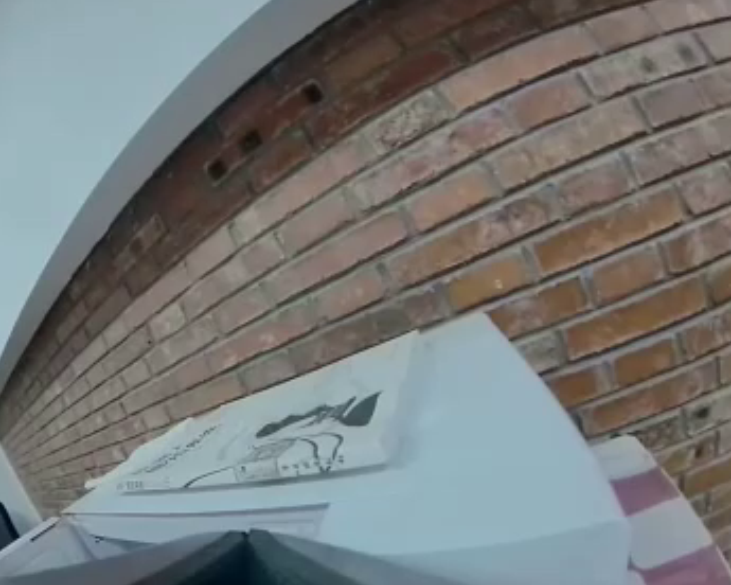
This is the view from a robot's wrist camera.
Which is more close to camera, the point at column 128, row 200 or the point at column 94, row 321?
the point at column 128, row 200
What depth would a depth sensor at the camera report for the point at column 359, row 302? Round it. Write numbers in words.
forty-nine centimetres
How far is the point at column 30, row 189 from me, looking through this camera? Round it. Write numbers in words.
forty-three centimetres
